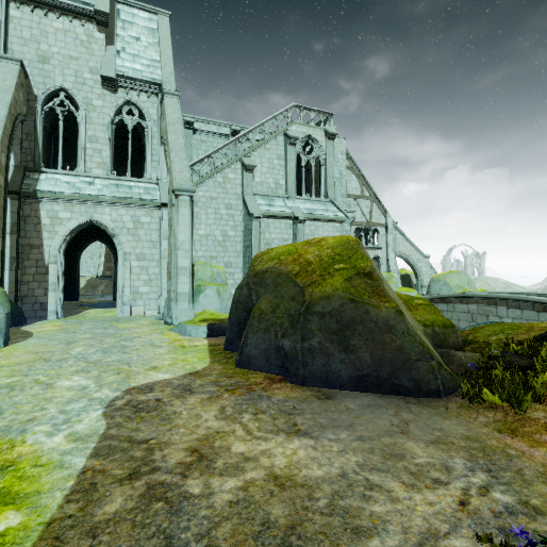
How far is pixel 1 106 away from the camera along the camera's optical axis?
1296 centimetres

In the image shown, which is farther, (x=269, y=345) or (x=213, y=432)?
(x=269, y=345)

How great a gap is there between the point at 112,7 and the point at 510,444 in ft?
85.4

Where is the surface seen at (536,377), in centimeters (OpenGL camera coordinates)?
(463, -180, -616)

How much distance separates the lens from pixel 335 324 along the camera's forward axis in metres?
7.22

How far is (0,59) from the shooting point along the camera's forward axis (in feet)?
46.4

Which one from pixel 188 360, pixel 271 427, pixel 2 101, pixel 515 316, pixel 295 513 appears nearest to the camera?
pixel 295 513

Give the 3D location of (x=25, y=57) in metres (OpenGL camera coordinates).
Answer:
(-12.04, 10.46, -15.73)

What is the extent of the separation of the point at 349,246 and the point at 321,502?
7.09 meters

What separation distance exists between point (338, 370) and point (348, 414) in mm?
1273

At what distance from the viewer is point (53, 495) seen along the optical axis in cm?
368

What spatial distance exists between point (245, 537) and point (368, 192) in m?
30.0

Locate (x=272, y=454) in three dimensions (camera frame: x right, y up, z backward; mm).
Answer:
(-6, -2251, -4417)

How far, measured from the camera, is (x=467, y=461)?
4.27 m

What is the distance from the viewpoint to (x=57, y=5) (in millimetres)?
16017

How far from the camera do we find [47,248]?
621 inches

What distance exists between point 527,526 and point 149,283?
1711 centimetres

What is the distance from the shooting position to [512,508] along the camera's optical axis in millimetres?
3428

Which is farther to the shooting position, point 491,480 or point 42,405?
point 42,405

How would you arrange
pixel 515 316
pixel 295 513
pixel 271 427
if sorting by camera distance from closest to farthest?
pixel 295 513
pixel 271 427
pixel 515 316

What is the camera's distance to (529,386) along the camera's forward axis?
5662 mm

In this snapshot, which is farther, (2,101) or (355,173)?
(355,173)

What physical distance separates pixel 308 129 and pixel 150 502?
2371 centimetres
